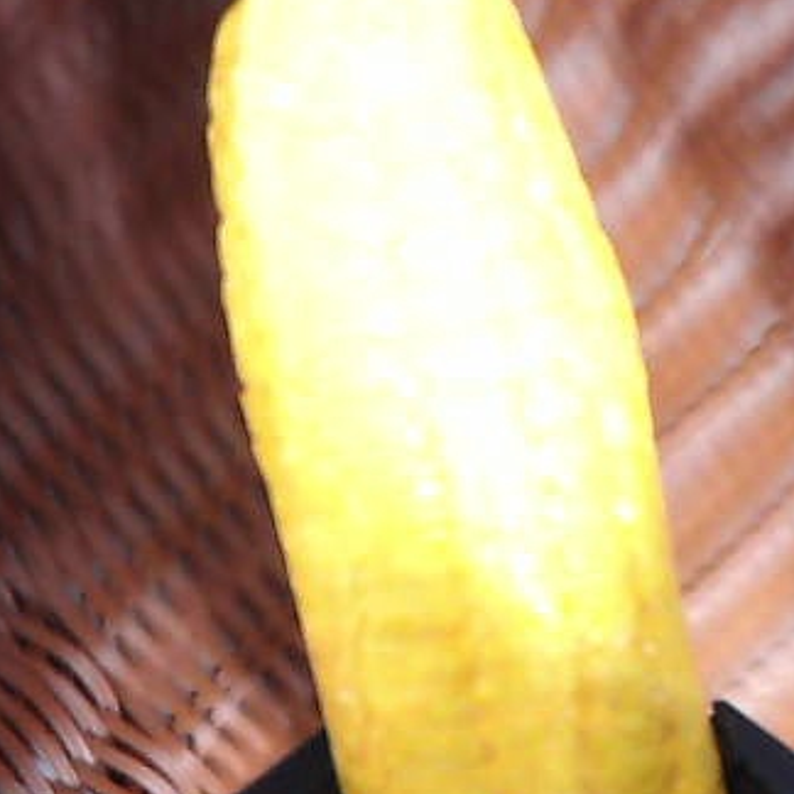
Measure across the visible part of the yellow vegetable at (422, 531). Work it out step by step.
True size ≈ 3.5 cm
Opposite edges: (286, 557), (659, 487)
Apparent size = √((659 - 286)² + (557 - 487)²) = 380 px
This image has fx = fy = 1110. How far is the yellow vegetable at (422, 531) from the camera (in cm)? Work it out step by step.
Distance = focal length · true size / apparent size = 1110 · 3.5 / 380 = 10.2 cm
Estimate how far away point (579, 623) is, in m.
0.096
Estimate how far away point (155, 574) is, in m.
0.196
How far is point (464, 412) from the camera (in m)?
0.095
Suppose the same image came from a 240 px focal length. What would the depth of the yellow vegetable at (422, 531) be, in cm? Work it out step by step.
Distance = focal length · true size / apparent size = 240 · 3.5 / 380 = 2.2 cm
